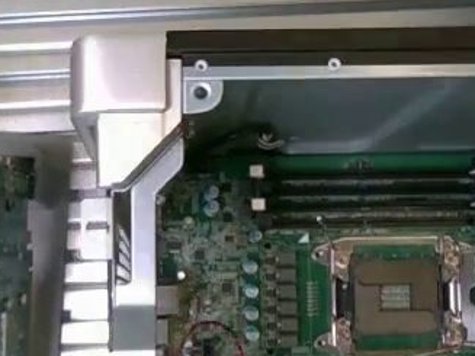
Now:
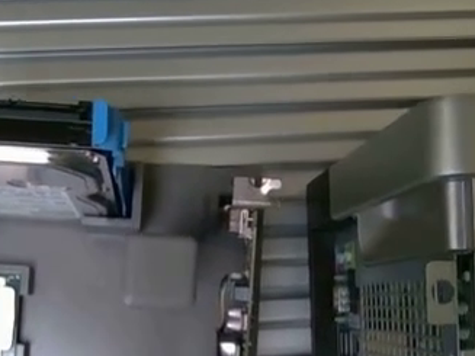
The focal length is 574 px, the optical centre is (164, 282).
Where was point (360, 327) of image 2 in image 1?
hidden
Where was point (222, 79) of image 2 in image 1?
[33, 48]
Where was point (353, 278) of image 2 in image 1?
hidden
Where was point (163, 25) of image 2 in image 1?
out of view
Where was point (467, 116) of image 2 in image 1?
[99, 55]
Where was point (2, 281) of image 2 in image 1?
out of view
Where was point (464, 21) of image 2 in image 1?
out of view
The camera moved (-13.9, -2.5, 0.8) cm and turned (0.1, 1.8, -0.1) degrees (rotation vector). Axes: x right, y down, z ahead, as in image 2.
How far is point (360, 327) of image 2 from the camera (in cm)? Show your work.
Match in image 1: hidden, so can't triangulate
Depth ≈ 31.5 cm
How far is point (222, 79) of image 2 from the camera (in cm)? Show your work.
Match in image 1: (33, 48)
Lens distortion: small
Corrected for the turn = (33, 48) rotated by (-0.1, -1.8, 0.1) degrees = (14, 47)
Disparity in x = 14 − 222 = -208 px
Pixels from centre = 14 − 164 = -150 px
Depth = (focal length × move right − pixels from centre × move ahead) ÷ disparity = (574 × (-13.9) − (-150) × 0.8) ÷ (-208) = (-7978.6 − (-120)) ÷ (-208) = -7858.6 ÷ (-208) = 37.8 cm
